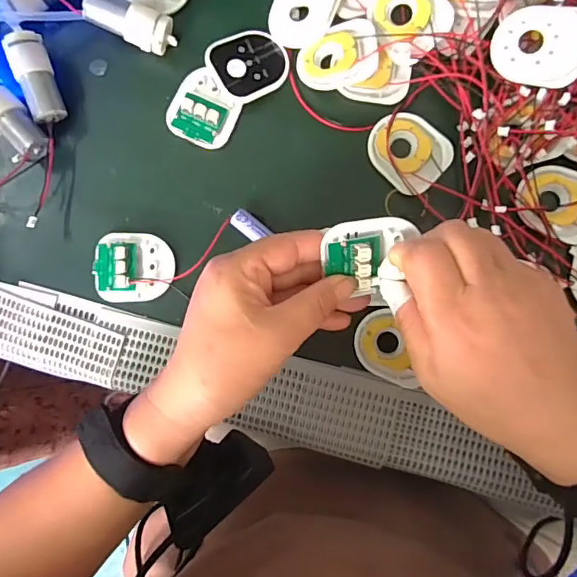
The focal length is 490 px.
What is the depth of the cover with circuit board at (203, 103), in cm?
36.4
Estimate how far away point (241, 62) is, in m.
0.358
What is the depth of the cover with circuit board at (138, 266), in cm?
35.8
